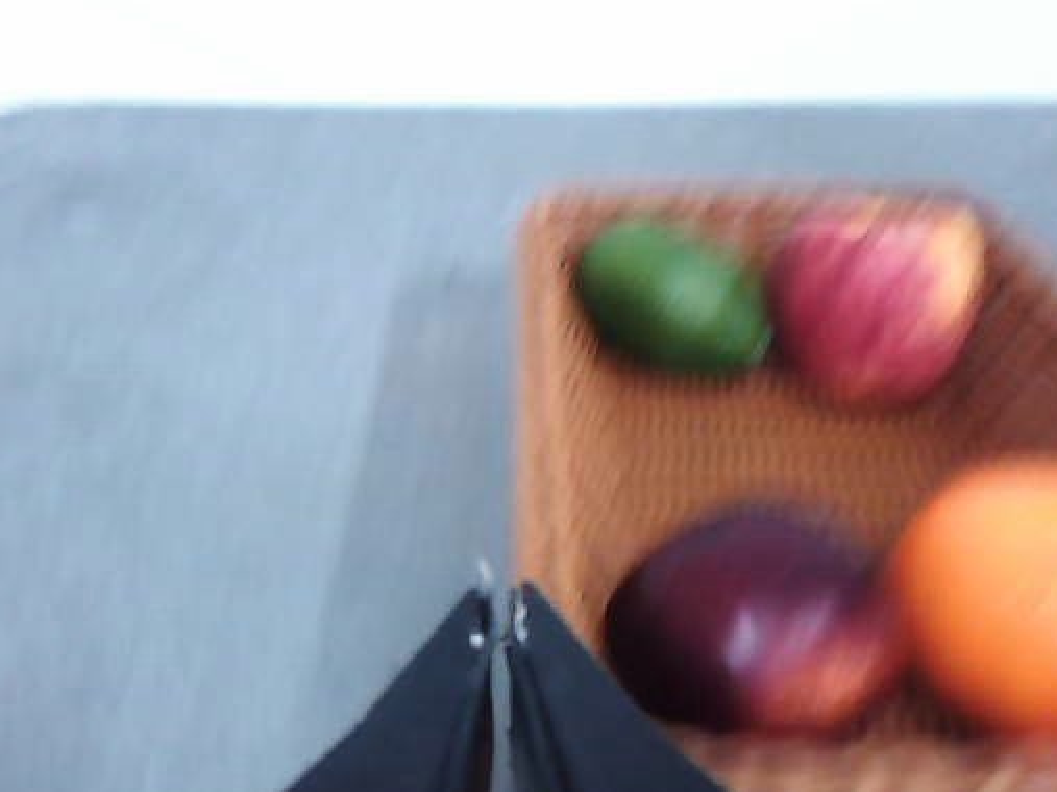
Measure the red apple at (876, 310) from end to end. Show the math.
True size ≈ 7.7 cm
Edges: (876, 199), (876, 401)
Apparent size = 401 - 199 = 202 px
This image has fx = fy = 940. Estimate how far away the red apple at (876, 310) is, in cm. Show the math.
Distance = focal length · true size / apparent size = 940 · 7.7 / 202 = 35.8 cm
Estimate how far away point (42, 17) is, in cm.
68.0
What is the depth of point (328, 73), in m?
0.70
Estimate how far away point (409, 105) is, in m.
0.70
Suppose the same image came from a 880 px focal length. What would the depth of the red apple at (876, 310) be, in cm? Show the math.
Distance = focal length · true size / apparent size = 880 · 7.7 / 202 = 33.5 cm
